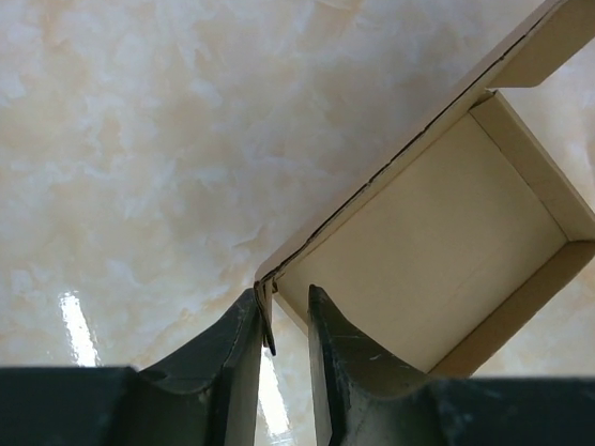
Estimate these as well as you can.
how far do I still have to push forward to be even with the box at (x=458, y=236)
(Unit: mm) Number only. 123
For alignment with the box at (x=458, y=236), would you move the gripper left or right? right
